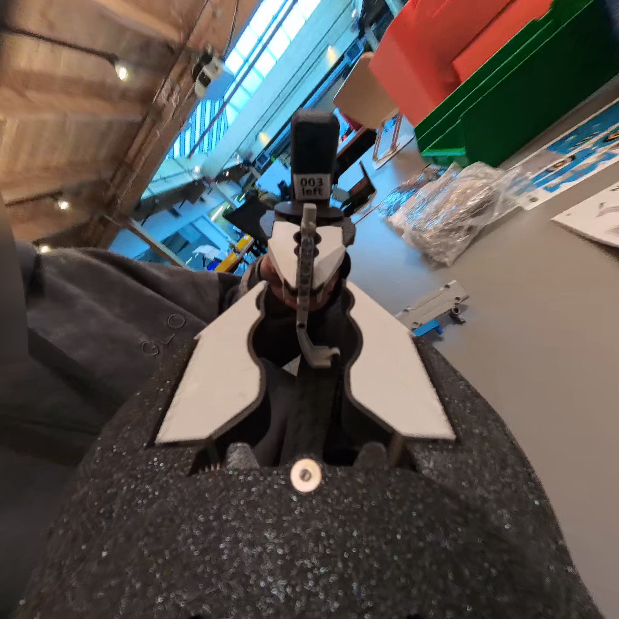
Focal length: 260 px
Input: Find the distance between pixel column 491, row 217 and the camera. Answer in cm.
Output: 31 centimetres
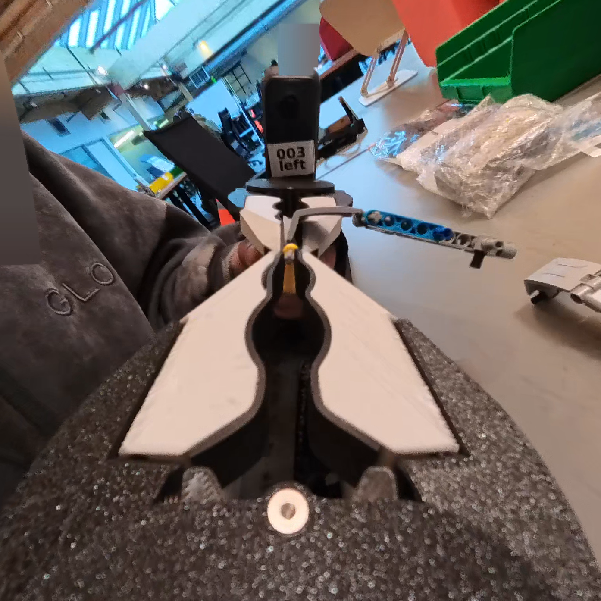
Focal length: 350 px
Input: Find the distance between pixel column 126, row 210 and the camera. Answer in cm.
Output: 39 centimetres
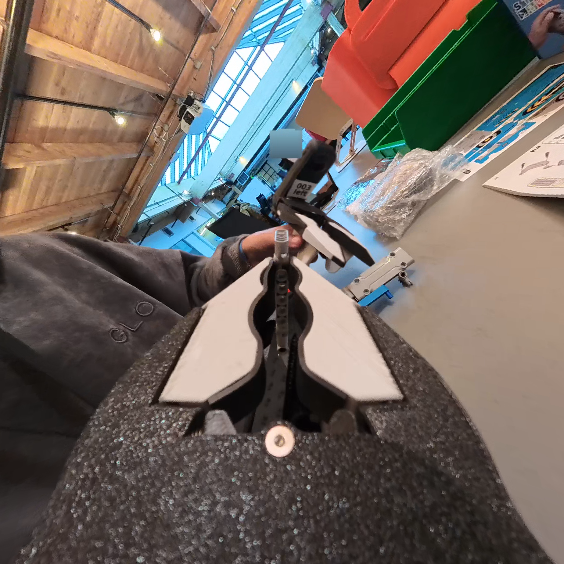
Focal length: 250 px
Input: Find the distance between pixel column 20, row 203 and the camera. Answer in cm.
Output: 346 centimetres
